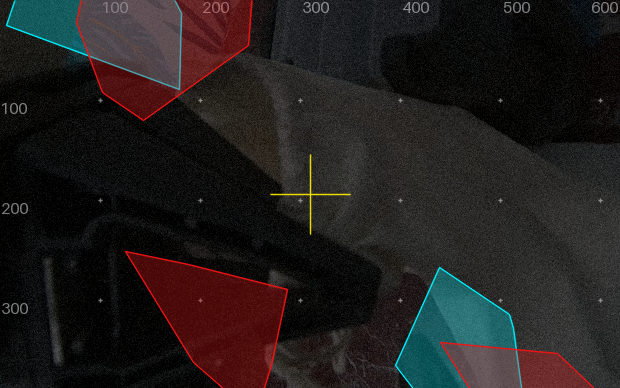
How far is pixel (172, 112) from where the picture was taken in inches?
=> 4.0
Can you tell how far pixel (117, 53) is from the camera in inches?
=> 26.0
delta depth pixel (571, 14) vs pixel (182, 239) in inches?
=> 3.9
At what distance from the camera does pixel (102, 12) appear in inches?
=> 24.8
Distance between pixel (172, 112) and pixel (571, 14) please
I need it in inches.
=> 8.1
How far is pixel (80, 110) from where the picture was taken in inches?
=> 3.4
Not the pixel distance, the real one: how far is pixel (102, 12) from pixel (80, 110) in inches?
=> 26.6
